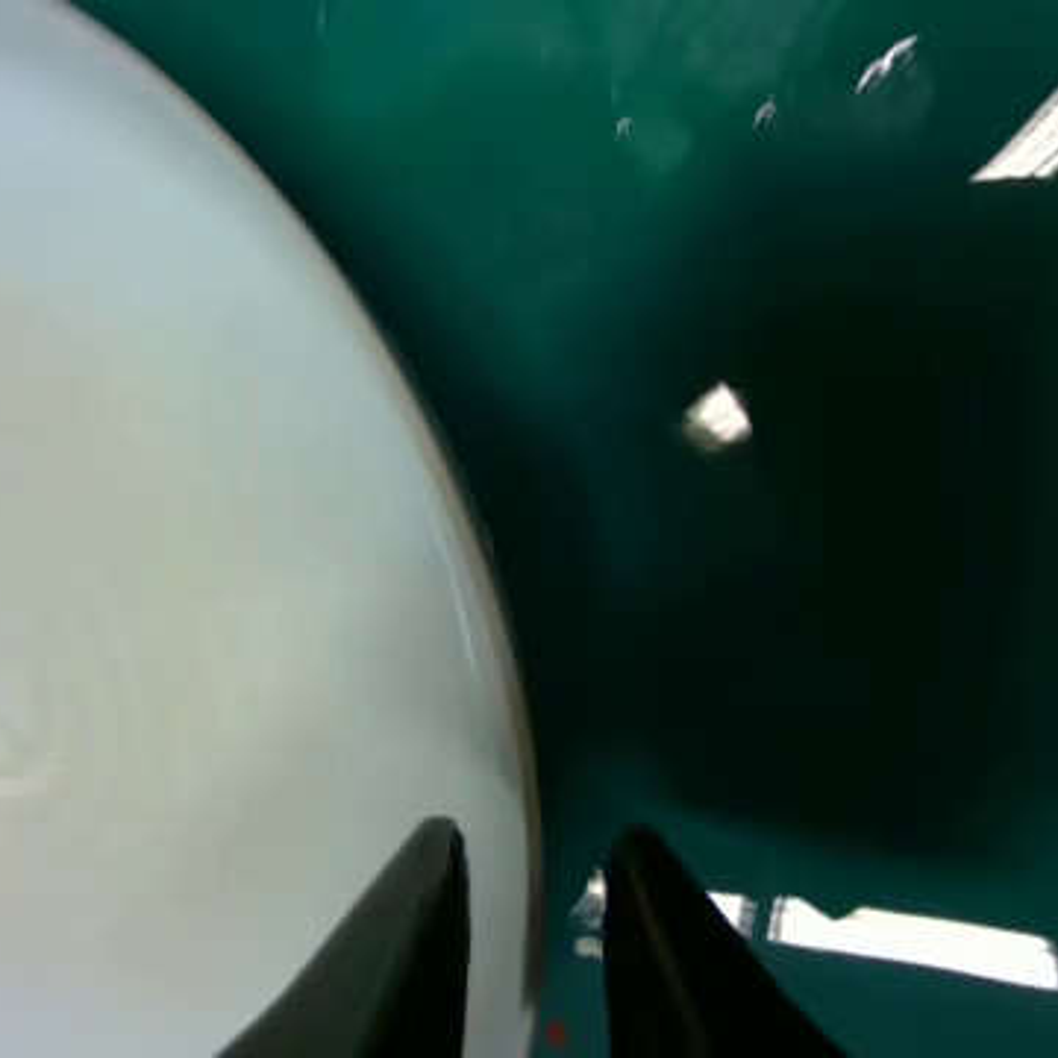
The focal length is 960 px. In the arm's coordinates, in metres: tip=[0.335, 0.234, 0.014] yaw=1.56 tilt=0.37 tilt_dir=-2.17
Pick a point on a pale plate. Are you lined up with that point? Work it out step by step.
Pale plate: pixel (42, 589)
Where the gripper would land: (575, 797)
Gap right in the image ~ -0.068 m
Gap up in the image ~ 0.020 m
Image right, in the arm's axes = (cos(yaw), sin(yaw)) = (cos(1.56), sin(1.56)) = (0.011, 1.000)
Image up, in the arm's axes = (-sin(yaw), cos(yaw)) = (-1.000, 0.011)
Move = gap right * image right + gap up * image up = -0.068 * (0.011, 1.000) + 0.020 * (-1.000, 0.011) = (-0.021, -0.068) m
New position = tip + move = (0.335, 0.234) + (-0.021, -0.068) = (0.314, 0.166) m
Length of the move = sqrt((-0.021)**2 + (-0.068)**2) = 0.071 m
Lined up (within 0.02 m)? 0.071 >= 0.02, so no
